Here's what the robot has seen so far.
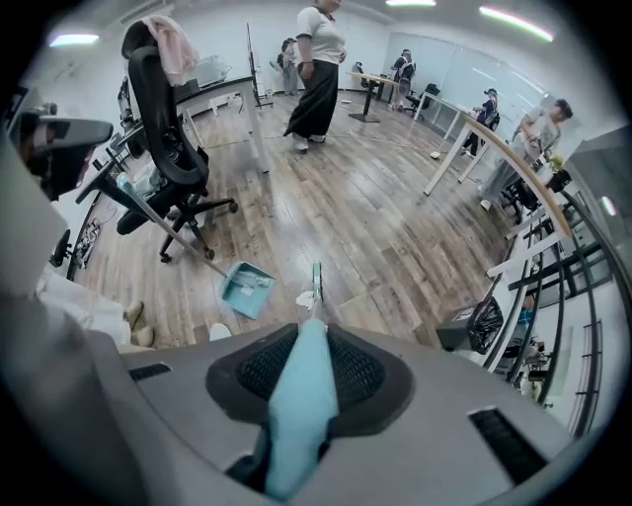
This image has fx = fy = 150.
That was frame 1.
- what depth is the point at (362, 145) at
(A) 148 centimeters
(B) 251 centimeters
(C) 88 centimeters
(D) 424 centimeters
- (A)
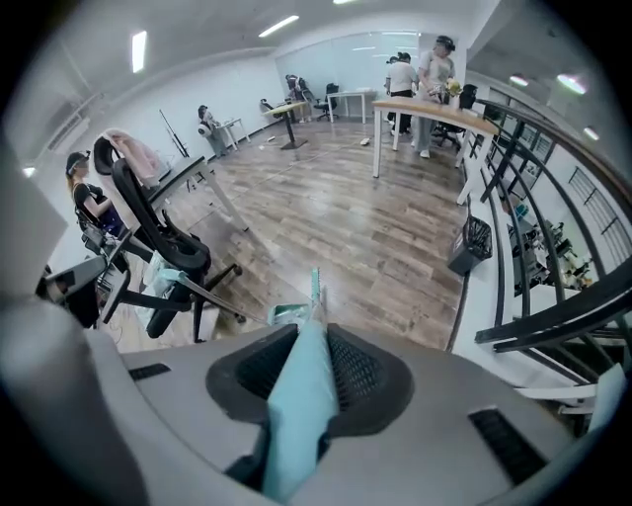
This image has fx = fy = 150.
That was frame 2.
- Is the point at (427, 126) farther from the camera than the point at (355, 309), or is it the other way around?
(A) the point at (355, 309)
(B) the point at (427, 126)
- (B)
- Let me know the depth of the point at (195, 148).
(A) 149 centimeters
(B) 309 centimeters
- (B)
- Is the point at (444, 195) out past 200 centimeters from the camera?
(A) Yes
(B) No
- (B)
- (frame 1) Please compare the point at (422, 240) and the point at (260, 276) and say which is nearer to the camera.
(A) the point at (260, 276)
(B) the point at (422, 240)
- (A)
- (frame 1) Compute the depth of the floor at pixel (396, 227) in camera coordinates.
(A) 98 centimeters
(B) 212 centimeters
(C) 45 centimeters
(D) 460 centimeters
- (A)
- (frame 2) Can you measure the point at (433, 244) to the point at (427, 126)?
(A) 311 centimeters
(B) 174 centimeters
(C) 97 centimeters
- (B)
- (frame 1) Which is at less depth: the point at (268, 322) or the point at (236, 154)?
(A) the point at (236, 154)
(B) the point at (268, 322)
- (B)
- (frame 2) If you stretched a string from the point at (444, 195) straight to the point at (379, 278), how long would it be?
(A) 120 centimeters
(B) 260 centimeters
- (A)
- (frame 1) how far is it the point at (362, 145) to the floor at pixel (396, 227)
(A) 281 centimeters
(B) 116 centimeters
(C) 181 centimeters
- (B)
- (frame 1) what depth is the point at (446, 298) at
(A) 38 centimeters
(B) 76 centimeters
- (B)
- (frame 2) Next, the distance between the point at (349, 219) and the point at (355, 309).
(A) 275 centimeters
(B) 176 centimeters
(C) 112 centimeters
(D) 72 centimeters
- (D)
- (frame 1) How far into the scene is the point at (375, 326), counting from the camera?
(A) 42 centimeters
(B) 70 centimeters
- (B)
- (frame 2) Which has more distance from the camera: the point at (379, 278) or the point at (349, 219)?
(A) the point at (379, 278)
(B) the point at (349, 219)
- (B)
